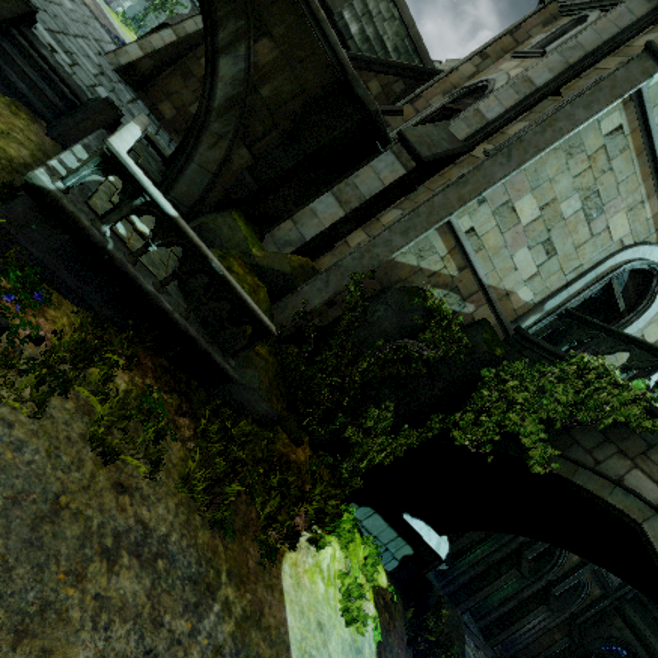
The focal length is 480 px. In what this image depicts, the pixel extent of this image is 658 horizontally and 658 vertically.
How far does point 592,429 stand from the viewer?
336 inches

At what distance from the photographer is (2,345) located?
551 centimetres

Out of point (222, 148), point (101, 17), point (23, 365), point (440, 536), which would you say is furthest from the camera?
point (101, 17)

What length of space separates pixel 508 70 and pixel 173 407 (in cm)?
1219

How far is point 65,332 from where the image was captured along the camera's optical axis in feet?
21.1

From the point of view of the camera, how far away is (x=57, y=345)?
5974mm

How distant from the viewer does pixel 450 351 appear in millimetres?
9714

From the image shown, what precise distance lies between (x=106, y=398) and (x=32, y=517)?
1668 mm

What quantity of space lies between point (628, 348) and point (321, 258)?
22.4 feet

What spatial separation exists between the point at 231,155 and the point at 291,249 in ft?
7.74

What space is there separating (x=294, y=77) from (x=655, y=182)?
8.17 m

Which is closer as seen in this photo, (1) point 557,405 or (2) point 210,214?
(1) point 557,405

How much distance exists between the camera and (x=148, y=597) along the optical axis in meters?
5.40

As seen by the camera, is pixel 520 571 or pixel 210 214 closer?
pixel 210 214

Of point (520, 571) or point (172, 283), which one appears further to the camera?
point (520, 571)

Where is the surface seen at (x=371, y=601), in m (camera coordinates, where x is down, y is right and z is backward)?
(5.67, 0.94, -10.80)

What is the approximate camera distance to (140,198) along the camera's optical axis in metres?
6.52

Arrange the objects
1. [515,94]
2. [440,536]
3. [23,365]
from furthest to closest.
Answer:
1. [440,536]
2. [515,94]
3. [23,365]

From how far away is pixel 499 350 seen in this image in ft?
34.2

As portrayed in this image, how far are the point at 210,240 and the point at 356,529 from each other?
705 cm

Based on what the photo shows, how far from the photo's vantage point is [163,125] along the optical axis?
1649cm

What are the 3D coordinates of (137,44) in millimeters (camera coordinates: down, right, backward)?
(-9187, -6104, -14911)

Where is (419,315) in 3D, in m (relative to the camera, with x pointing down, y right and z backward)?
(-0.32, 1.79, -9.37)
